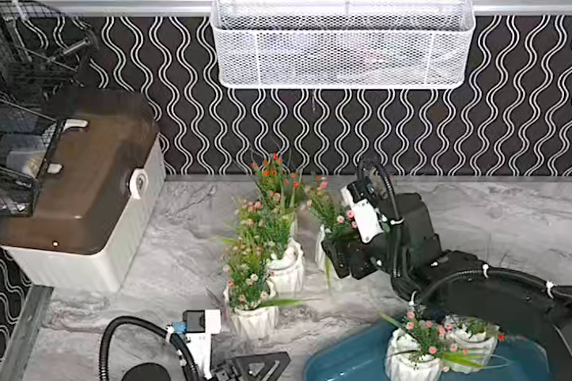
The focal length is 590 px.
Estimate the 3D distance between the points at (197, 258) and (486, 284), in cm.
59.2
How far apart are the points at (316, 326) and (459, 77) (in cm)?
47.0
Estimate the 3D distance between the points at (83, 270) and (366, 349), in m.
0.489
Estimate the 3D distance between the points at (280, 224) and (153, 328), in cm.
31.5
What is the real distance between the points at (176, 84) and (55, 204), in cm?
30.9
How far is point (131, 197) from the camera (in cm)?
102.0
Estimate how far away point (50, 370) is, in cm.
96.9
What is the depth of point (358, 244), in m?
0.882
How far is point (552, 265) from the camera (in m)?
1.090
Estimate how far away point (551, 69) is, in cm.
107.3
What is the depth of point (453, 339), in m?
0.906
